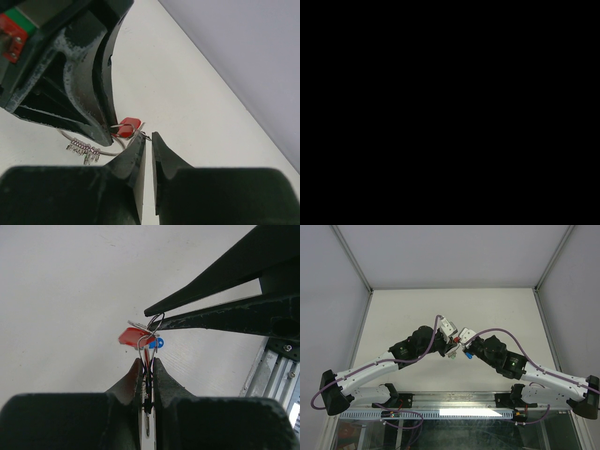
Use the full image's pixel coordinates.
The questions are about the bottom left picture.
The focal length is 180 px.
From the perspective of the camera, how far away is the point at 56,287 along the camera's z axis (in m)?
0.42

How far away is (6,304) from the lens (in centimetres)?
40.1

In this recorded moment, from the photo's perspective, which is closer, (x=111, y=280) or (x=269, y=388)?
(x=269, y=388)

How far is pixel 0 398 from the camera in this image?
34.0 centimetres

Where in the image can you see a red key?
(132, 338)

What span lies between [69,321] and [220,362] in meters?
0.33

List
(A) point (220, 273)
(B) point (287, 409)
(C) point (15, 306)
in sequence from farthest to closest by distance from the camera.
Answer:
(C) point (15, 306) > (B) point (287, 409) > (A) point (220, 273)

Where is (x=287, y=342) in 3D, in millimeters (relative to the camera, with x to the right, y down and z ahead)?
(287, 5, 381)

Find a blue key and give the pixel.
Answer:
(158, 343)

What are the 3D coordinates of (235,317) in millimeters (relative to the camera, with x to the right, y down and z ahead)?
(39, -10, 84)

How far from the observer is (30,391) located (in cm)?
34.5

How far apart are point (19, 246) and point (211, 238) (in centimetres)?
48.2

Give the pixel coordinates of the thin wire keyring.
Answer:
(161,321)

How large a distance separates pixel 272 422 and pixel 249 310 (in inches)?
2.32

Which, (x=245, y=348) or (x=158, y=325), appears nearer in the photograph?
(x=158, y=325)

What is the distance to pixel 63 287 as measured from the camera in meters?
0.42

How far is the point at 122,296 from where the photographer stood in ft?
1.35

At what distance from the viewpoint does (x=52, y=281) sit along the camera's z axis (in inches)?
16.58

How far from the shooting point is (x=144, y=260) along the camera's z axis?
0.44 metres

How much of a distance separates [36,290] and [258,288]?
0.51 m
